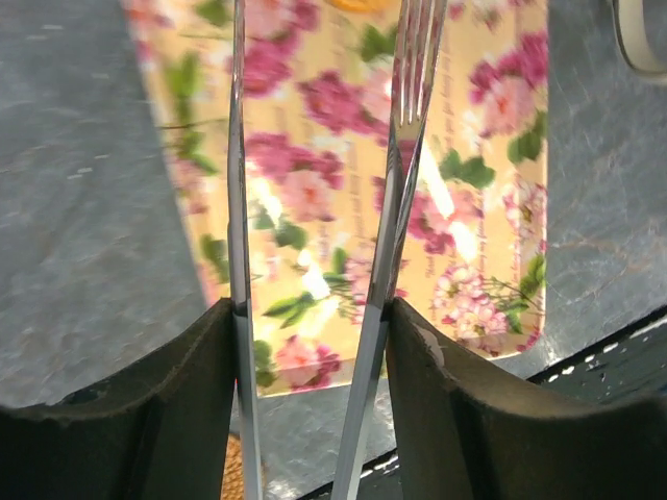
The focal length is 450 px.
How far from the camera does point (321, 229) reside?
0.282 metres

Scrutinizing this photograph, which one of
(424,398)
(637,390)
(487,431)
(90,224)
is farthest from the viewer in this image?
(637,390)

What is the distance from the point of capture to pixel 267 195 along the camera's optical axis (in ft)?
0.893

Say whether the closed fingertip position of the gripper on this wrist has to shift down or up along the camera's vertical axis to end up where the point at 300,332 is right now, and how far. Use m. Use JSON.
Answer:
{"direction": "down", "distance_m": 0.037}

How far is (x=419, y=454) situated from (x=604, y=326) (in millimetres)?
290

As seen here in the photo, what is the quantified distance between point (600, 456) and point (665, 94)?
1.025 ft

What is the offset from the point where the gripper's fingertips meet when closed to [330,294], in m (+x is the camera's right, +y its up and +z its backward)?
(0.005, -0.010, -0.149)

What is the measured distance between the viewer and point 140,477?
6.2 cm

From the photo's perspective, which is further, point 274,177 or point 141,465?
point 274,177

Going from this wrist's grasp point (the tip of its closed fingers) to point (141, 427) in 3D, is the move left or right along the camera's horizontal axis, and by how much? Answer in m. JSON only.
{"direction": "left", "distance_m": 0.020}

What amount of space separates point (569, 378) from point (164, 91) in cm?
33.8

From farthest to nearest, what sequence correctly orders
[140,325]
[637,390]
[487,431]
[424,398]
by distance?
[637,390], [140,325], [424,398], [487,431]

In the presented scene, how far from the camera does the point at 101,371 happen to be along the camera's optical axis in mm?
309

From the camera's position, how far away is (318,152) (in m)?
0.265

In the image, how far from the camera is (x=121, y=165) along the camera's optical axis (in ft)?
0.866

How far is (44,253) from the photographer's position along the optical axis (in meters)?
0.278

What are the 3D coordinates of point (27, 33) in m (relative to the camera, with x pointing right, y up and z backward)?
(-0.166, 0.118, -0.237)

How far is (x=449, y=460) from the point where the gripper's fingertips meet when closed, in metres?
0.080

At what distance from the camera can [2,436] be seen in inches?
1.54

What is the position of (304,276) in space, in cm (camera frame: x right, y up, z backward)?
(-1.9, -1.7, -29.2)

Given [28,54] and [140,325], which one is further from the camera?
[140,325]

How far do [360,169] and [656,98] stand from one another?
18.3 cm

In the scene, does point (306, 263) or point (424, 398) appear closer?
point (424, 398)

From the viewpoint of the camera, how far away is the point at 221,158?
10.37 inches

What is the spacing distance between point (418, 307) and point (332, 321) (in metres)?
0.058

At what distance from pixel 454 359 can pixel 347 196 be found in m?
0.191

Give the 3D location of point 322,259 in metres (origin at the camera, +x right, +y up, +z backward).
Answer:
(-0.007, -0.006, -0.289)
